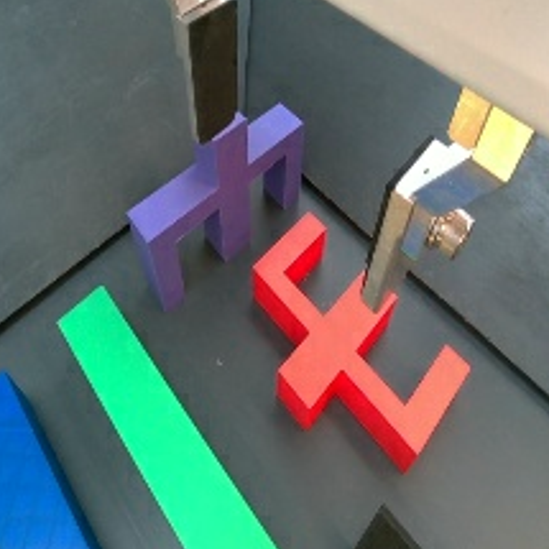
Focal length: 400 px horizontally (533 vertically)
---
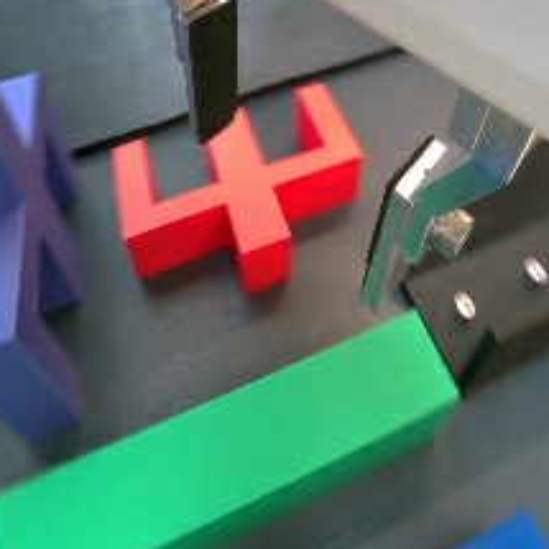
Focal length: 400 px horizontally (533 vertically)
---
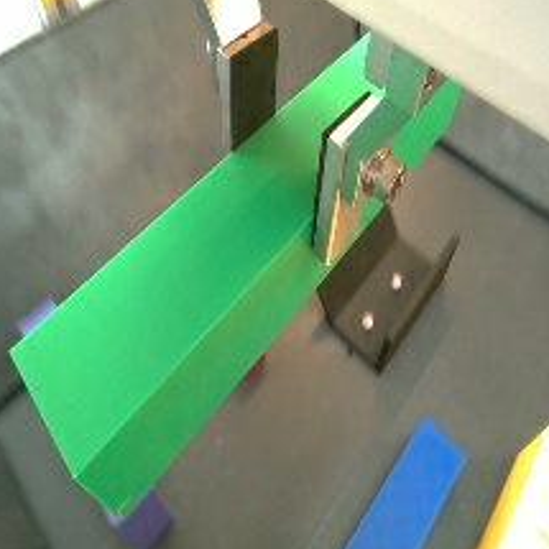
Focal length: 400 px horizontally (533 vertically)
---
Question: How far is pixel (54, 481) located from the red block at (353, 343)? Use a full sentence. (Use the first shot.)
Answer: The real-world distance between pixel (54, 481) and the red block at (353, 343) is approximately 20.2 cm.

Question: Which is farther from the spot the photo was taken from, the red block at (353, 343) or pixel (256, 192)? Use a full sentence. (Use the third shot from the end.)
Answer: Of the red block at (353, 343) and pixel (256, 192), the camera is farther from pixel (256, 192).

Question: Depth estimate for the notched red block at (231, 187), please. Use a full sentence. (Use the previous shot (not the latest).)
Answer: The notched red block at (231, 187) appears at a camera distance of 24.8 cm.

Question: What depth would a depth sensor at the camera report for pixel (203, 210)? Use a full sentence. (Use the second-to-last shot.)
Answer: Along the camera's viewing axis, pixel (203, 210) is 24.0 cm out.

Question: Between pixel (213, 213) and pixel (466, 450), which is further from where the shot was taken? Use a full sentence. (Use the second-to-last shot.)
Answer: Looking at pixel (466, 450) and pixel (213, 213), the one further back is pixel (213, 213).

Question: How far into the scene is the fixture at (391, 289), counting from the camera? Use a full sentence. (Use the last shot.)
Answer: From the lens, the fixture at (391, 289) is about 41.2 cm away.

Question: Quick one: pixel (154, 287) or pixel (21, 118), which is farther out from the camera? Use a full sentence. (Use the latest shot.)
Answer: Seen from the camera, of pixel (21, 118) and pixel (154, 287) the further one is pixel (21, 118).

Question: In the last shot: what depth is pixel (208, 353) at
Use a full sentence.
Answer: The distance from the camera to pixel (208, 353) is 13.1 cm.

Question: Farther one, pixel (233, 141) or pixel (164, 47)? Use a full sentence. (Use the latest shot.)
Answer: Looking at pixel (233, 141) and pixel (164, 47), the one further back is pixel (164, 47).

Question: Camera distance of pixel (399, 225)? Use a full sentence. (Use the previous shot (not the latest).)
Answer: In camera coordinates, pixel (399, 225) has a depth of 12.2 cm.

